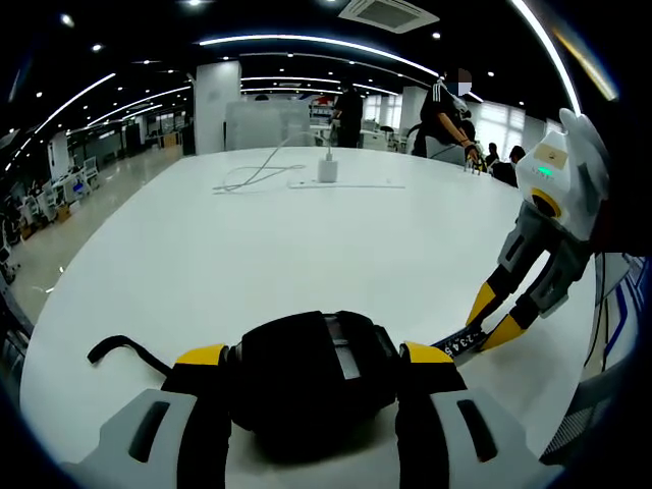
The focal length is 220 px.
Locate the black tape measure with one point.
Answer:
(311,372)

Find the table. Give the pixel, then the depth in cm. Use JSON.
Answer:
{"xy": [306, 245], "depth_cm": 27.8}

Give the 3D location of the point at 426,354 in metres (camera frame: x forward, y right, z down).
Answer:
(0.085, 0.050, 0.050)

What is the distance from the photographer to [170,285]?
0.193m

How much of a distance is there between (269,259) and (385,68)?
5523mm

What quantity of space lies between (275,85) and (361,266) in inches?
253.38

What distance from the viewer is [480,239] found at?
0.329m

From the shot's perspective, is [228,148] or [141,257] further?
[228,148]

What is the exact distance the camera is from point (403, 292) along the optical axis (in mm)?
217

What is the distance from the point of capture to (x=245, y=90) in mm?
4472

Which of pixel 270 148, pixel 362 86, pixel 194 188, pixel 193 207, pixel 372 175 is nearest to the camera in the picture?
pixel 193 207

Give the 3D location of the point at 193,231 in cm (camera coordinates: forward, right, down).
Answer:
(28.6, -19.3, -2.4)

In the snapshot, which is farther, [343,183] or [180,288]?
[343,183]

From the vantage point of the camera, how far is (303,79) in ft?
15.259

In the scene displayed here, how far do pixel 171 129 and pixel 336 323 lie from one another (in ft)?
19.448

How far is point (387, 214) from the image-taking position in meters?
0.376

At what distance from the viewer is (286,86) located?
4711 mm

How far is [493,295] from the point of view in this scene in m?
0.146

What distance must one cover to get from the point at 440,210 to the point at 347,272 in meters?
0.325
